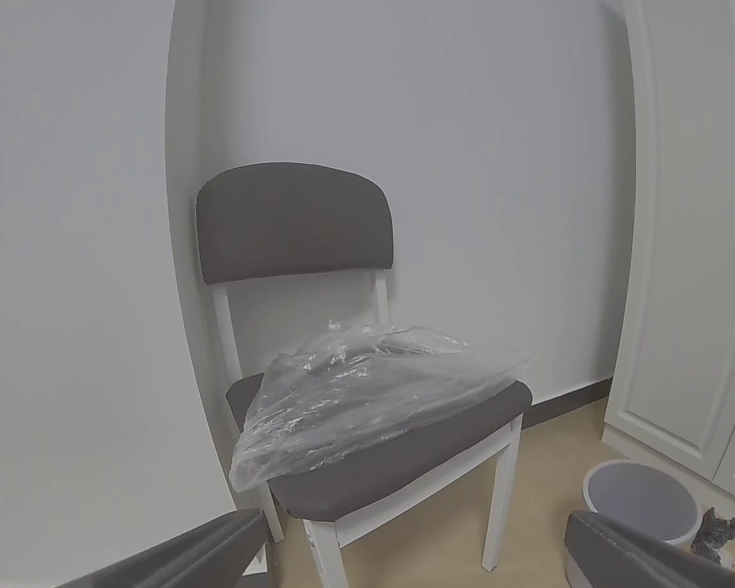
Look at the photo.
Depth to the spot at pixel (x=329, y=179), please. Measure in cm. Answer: 63.9 cm.
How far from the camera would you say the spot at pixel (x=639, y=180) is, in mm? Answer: 723 mm.
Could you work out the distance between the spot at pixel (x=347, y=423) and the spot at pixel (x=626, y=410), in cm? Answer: 95.8 cm.
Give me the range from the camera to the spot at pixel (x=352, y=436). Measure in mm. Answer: 316 mm.
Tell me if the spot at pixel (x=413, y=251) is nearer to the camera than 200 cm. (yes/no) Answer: Yes.
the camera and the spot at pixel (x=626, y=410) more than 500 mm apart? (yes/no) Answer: Yes.
